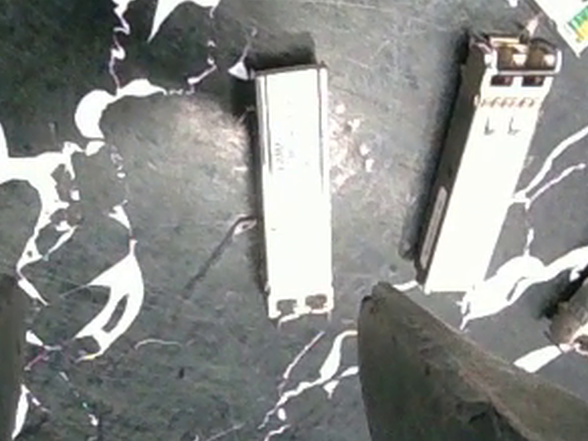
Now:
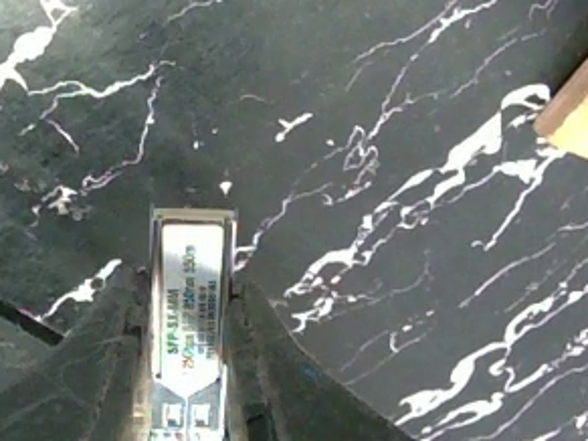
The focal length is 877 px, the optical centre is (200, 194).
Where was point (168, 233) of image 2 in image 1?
moved
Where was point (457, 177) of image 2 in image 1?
out of view
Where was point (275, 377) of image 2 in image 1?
on the gripper
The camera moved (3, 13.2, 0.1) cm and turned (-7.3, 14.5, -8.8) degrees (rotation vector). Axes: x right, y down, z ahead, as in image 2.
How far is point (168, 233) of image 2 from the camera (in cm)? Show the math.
Match in image 1: it moved, so can't triangulate
Depth ~ 13.6 cm
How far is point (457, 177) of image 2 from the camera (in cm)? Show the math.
Match in image 1: out of view, so can't triangulate
Depth ~ 36.5 cm
